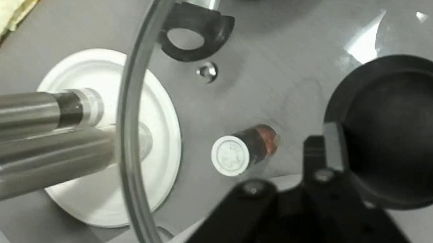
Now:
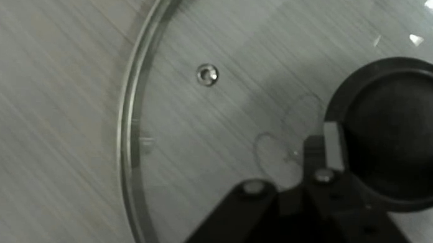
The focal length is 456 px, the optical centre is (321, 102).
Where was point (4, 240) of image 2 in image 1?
hidden
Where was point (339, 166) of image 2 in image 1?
on the gripper
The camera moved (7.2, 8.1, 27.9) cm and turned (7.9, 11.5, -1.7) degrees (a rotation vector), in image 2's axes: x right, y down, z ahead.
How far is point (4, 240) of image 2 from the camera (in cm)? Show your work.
In image 1: hidden, so can't triangulate
Depth by eye ≈ 22.2 cm
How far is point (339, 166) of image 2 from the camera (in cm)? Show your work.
In image 1: it moves with the camera, so can't triangulate
Depth by eye ≈ 13.3 cm
